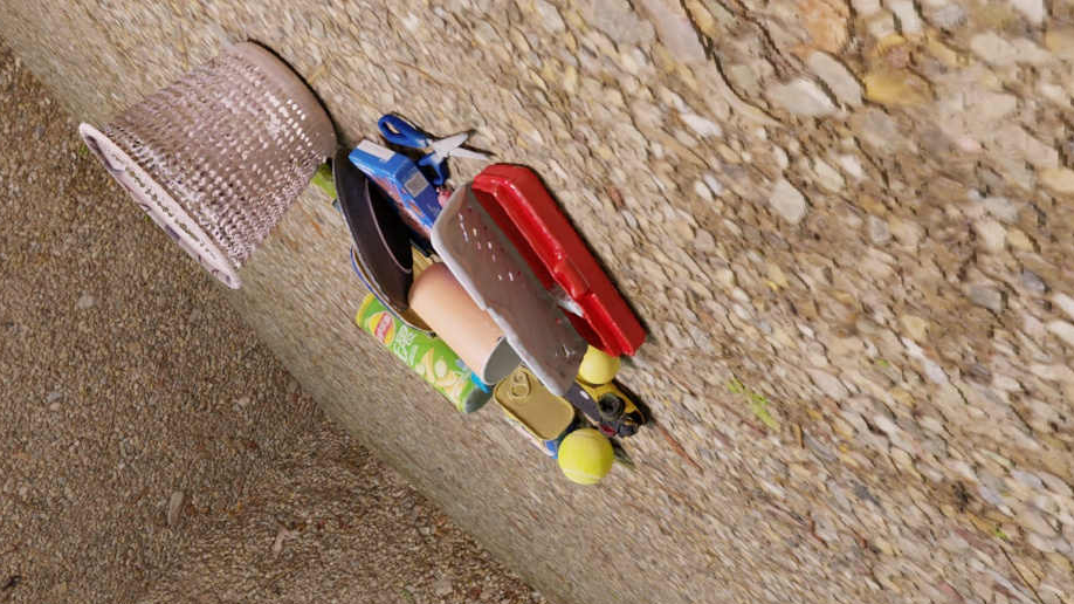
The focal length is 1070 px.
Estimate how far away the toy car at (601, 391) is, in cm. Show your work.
Opposite edges: (580, 361), (650, 421)
True span ≈ 9.4 cm
Apparent span = √((650 − 580)² + (421 − 361)²) = 92 px
Depth = focal length × true span / apparent span = 1070 × 9.4 / 92 = 109.3 cm
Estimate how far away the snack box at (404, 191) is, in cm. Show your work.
Opposite edges: (350, 151), (431, 243)
True span ≈ 12.1 cm
Apparent span = √((431 − 350)² + (243 − 151)²) = 123 px
Depth = focal length × true span / apparent span = 1070 × 12.1 / 123 = 105.3 cm
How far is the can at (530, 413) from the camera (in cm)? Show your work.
Opposite edges: (500, 382), (565, 435)
True span ≈ 10.3 cm
Apparent span = √((565 − 500)² + (435 − 382)²) = 84 px
Depth = focal length × true span / apparent span = 1070 × 10.3 / 84 = 131.2 cm
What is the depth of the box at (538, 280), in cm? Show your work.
Opposite edges: (488, 165), (628, 356)
True span ≈ 19.7 cm
Apparent span = √((628 − 488)² + (356 − 165)²) = 237 px
Depth = focal length × true span / apparent span = 1070 × 19.7 / 237 = 88.9 cm
